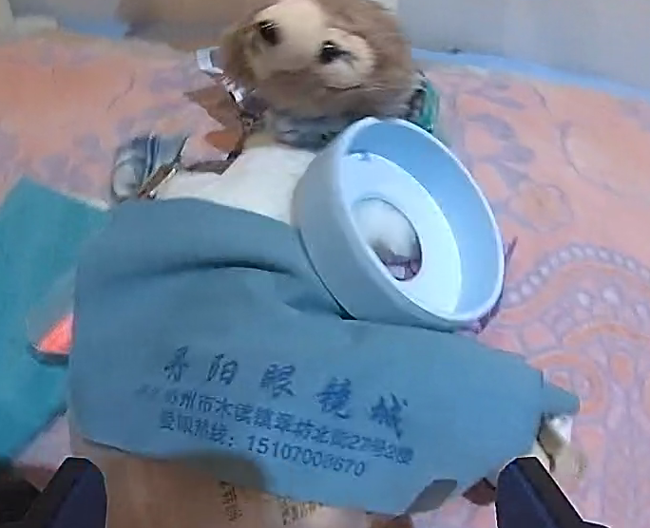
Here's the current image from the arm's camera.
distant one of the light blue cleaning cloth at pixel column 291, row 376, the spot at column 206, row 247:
The spot at column 206, row 247.
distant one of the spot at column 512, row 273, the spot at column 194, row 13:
The spot at column 194, row 13.
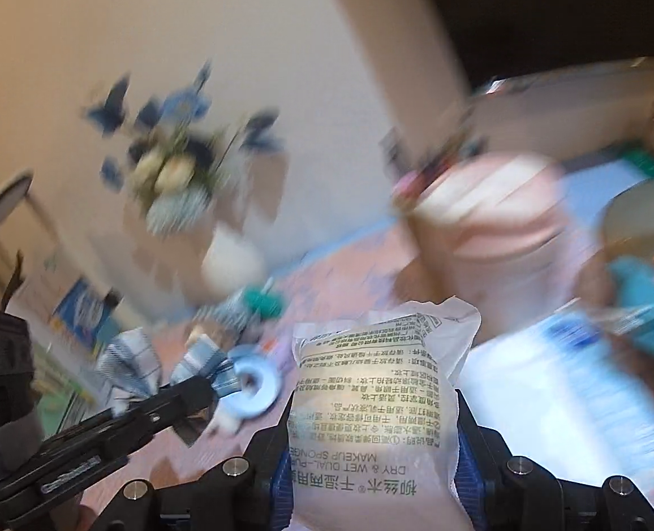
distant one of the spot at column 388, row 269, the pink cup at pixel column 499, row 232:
The spot at column 388, row 269.
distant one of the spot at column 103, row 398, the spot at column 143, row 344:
The spot at column 103, row 398.
